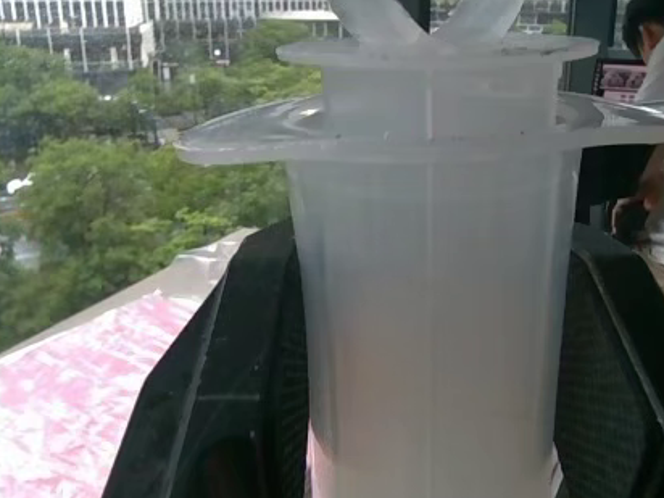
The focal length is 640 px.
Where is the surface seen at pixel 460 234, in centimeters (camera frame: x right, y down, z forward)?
(1.4, -0.2, 7.0)

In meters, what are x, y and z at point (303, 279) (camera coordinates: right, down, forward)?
(-0.003, 0.004, 0.082)

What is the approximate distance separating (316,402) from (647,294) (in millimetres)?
45

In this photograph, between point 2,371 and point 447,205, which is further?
point 2,371

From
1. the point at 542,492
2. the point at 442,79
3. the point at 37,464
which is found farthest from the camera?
the point at 37,464

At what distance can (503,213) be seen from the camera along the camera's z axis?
69 millimetres

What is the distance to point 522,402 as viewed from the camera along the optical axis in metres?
0.080

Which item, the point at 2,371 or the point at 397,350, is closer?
the point at 397,350

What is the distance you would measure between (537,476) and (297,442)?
35 millimetres

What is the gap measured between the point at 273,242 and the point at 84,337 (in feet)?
1.747

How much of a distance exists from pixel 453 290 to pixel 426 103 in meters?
0.021

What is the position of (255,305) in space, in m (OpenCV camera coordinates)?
(-0.008, 0.006, 0.074)

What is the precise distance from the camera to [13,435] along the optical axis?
16.68 inches

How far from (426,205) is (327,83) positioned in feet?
0.061

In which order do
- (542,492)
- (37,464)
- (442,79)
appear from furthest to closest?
1. (37,464)
2. (542,492)
3. (442,79)

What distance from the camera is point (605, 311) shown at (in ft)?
0.225

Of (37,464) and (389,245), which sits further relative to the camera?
(37,464)

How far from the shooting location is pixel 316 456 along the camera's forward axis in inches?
3.69

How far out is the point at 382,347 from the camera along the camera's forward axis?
0.077 metres

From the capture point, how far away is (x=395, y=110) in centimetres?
6.8

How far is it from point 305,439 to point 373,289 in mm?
21

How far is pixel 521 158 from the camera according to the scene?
0.067 m

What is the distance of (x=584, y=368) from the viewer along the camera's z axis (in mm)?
75
